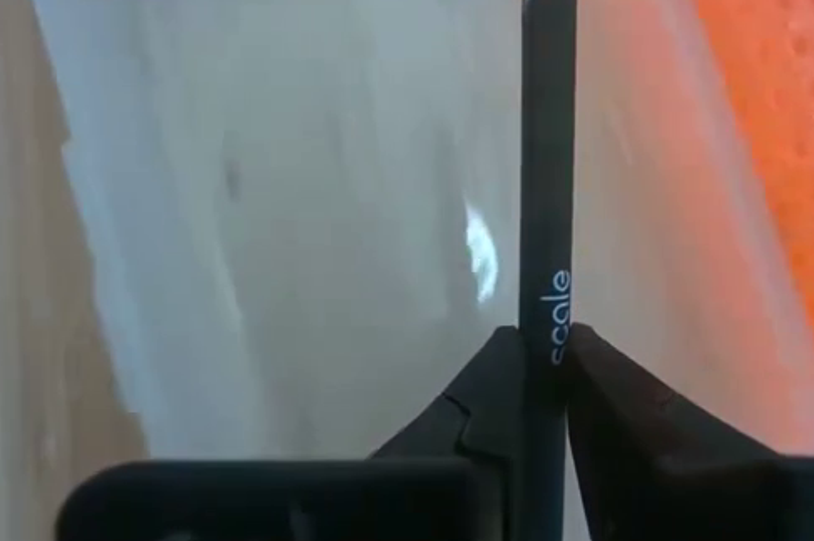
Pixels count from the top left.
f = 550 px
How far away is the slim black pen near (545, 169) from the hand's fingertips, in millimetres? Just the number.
36
